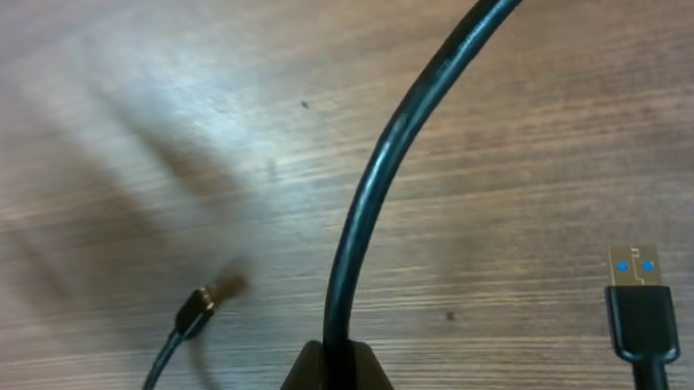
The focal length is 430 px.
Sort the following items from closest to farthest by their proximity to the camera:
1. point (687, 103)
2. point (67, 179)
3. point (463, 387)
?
point (687, 103), point (463, 387), point (67, 179)

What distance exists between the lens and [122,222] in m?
0.24

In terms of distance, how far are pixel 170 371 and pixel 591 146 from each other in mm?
242

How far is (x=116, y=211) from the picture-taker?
24.4 centimetres

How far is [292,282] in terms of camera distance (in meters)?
0.21

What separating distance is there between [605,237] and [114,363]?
0.886ft

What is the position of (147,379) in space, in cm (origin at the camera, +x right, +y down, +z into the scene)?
(-11.5, 10.6, 24.4)

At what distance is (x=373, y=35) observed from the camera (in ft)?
0.64

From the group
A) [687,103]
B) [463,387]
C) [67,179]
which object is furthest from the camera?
[67,179]

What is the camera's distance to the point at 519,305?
7.28 inches

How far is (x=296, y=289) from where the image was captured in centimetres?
21.5

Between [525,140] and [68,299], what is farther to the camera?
[68,299]

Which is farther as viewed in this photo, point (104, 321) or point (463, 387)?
point (104, 321)

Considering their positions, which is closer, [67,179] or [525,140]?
[525,140]

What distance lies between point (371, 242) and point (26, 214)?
0.22 metres

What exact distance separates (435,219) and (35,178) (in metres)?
0.24

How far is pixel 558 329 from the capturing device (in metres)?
0.18

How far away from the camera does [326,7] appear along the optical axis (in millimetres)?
199

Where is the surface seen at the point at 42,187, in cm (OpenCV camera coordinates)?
(-18.6, -0.5, 26.0)

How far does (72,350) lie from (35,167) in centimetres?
11.6

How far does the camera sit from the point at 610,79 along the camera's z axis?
16.9cm

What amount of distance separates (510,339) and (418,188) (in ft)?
0.25

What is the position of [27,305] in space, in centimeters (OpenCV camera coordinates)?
(-20.6, 7.1, 27.1)
